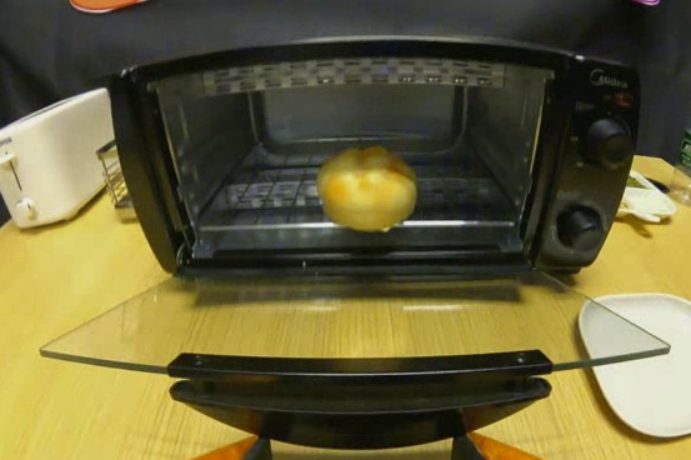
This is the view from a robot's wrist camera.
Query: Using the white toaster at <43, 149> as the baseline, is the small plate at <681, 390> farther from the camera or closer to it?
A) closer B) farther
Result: A) closer
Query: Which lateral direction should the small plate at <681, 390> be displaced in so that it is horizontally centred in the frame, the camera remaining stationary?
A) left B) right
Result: A) left
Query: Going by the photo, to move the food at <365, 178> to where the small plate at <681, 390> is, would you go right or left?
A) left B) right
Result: B) right
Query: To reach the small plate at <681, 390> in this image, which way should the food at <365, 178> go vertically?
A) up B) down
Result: B) down
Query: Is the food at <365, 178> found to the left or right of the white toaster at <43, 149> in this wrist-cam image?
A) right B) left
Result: A) right
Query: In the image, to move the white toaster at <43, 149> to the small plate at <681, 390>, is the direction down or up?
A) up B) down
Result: B) down
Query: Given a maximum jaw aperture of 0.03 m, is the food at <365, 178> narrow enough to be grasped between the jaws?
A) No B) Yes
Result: A) No
